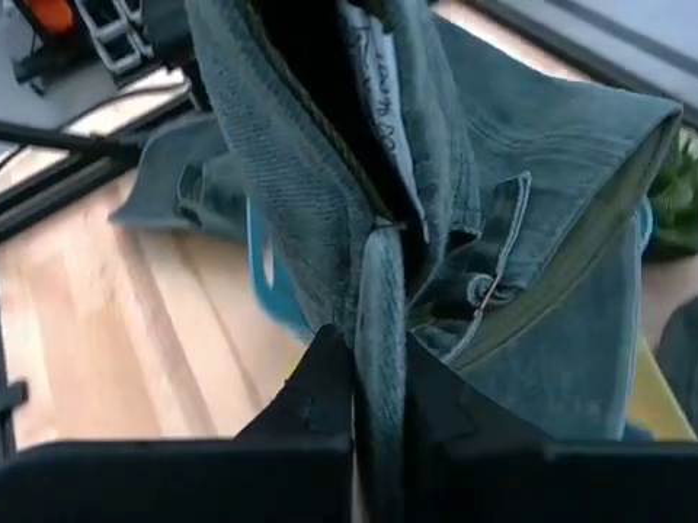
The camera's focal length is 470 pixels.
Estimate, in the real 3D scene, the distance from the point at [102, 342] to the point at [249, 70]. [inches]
18.8in
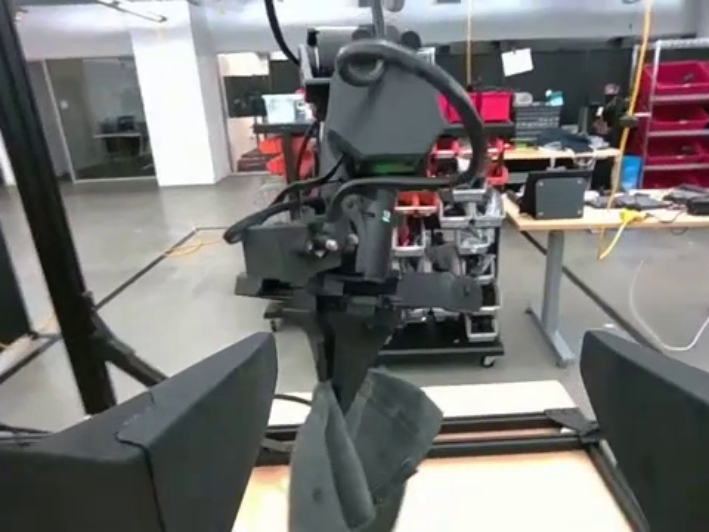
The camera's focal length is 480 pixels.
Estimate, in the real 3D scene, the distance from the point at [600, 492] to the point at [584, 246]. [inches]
175.7in
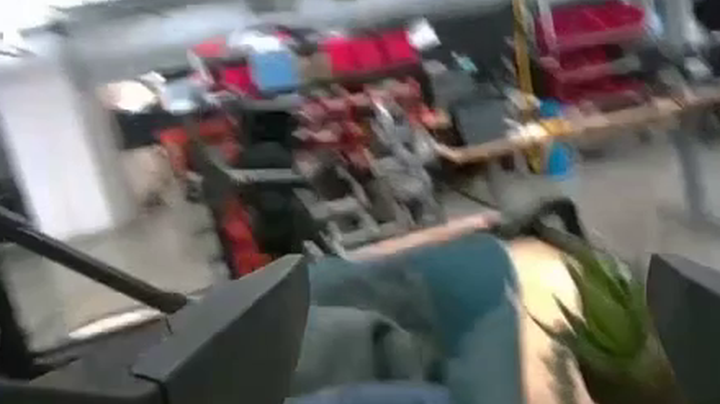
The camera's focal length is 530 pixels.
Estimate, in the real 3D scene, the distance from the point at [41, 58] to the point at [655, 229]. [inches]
220.6in
